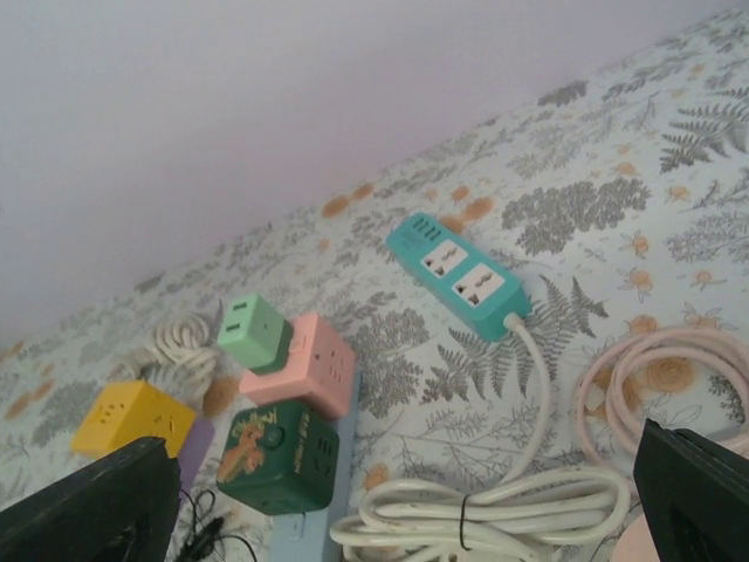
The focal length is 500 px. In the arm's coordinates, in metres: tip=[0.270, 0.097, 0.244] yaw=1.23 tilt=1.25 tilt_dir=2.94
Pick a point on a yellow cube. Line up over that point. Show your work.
Yellow cube: pixel (134, 412)
Where the gripper would land: below the image
Gap right in the image ≈ -0.308 m
Gap up in the image ≈ 0.159 m
Image right, in the arm's axes = (cos(yaw), sin(yaw)) = (cos(1.23), sin(1.23)) = (0.334, 0.942)
Image up, in the arm's axes = (-sin(yaw), cos(yaw)) = (-0.942, 0.334)
Move = gap right × image right + gap up × image up = -0.308 × (0.334, 0.942) + 0.159 × (-0.942, 0.334) = (-0.253, -0.237) m
New position = tip + move = (0.270, 0.097) + (-0.253, -0.237) = (0.017, -0.140) m
Length of the move = √((-0.253)² + (-0.237)²) = 0.347 m
Lined up before the move (within 0.02 m)? 0.347 ≥ 0.02, so no
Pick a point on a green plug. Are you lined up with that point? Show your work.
Green plug: pixel (254, 333)
Where the gripper would land: below the image
Gap right in the image ≈ -0.165 m
Gap up in the image ≈ 0.166 m
Image right, in the arm's axes = (cos(yaw), sin(yaw)) = (cos(1.23), sin(1.23)) = (0.334, 0.942)
Image up, in the arm's axes = (-sin(yaw), cos(yaw)) = (-0.942, 0.334)
Move = gap right × image right + gap up × image up = -0.165 × (0.334, 0.942) + 0.166 × (-0.942, 0.334) = (-0.211, -0.100) m
New position = tip + move = (0.270, 0.097) + (-0.211, -0.100) = (0.059, -0.003) m
Length of the move = √((-0.211)² + (-0.100)²) = 0.233 m
Lined up (within 0.02 m)? 0.233 ≥ 0.02, so no
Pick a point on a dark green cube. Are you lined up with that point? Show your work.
Dark green cube: pixel (282, 441)
Where the gripper would land: below the image
Gap right in the image ≈ -0.158 m
Gap up in the image ≈ 0.106 m
Image right, in the arm's axes = (cos(yaw), sin(yaw)) = (cos(1.23), sin(1.23)) = (0.334, 0.942)
Image up, in the arm's axes = (-sin(yaw), cos(yaw)) = (-0.942, 0.334)
Move = gap right × image right + gap up × image up = -0.158 × (0.334, 0.942) + 0.106 × (-0.942, 0.334) = (-0.153, -0.113) m
New position = tip + move = (0.270, 0.097) + (-0.153, -0.113) = (0.117, -0.016) m
Length of the move = √((-0.153)² + (-0.113)²) = 0.190 m
Lined up (within 0.02 m)? 0.190 ≥ 0.02, so no
